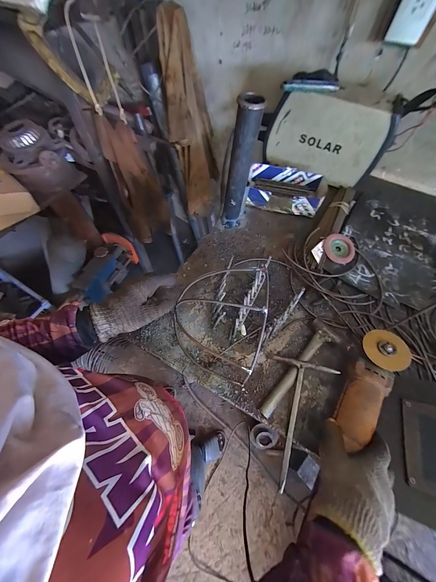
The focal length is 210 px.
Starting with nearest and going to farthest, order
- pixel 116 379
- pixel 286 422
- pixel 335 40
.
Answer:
1. pixel 116 379
2. pixel 286 422
3. pixel 335 40

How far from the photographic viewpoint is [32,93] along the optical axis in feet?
3.349

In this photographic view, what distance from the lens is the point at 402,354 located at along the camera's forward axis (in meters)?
0.382

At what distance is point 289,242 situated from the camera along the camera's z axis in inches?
24.68

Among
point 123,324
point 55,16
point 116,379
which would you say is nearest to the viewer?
point 116,379

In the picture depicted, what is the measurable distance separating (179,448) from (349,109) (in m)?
0.854

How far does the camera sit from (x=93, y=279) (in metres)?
1.116

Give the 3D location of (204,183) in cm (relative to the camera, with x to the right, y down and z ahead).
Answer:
(-7.0, -54.2, 108.2)

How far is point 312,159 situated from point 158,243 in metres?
0.900

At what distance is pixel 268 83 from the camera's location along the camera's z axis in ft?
2.439

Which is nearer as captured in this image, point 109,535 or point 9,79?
point 109,535

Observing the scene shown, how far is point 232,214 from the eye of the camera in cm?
60.8

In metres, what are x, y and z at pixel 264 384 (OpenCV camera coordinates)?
(0.094, 0.190, 0.437)

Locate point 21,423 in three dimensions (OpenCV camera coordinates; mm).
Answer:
(-151, 102, 165)

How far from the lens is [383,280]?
0.555 m

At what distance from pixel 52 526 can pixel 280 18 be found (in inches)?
44.80

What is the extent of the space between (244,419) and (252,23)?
1598 mm

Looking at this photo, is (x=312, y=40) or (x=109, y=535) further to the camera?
(x=312, y=40)

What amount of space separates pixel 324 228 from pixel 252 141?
0.305m

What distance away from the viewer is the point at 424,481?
0.340m

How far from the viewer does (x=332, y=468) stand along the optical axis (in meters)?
0.294

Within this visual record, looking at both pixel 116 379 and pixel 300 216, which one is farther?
pixel 300 216

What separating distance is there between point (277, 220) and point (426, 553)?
5.001 ft
